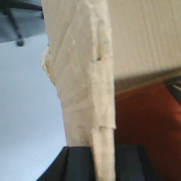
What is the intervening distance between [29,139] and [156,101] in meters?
1.160

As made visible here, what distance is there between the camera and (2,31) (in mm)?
1549

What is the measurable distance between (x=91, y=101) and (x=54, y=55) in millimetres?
97

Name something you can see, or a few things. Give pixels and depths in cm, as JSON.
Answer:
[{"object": "red-faced box", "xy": [157, 132], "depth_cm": 19.8}, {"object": "large brown carton", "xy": [172, 23], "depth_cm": 30.8}]

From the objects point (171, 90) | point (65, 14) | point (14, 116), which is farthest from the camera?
point (14, 116)

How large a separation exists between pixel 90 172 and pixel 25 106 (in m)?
1.306

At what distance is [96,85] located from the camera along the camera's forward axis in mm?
98

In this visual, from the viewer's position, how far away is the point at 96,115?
0.096 meters

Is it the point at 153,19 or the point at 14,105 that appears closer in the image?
the point at 153,19

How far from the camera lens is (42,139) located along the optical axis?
1292 mm

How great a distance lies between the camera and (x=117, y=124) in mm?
268

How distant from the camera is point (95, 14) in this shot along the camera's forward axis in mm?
95

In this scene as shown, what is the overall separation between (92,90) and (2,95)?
1350mm

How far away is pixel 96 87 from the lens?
0.098 meters

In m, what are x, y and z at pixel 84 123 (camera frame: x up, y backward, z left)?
(-0.015, -0.116, 0.003)

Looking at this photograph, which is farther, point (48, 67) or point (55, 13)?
point (48, 67)

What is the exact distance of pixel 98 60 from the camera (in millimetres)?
96

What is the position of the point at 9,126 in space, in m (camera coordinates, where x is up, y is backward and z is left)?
(-0.181, -1.304, 0.404)
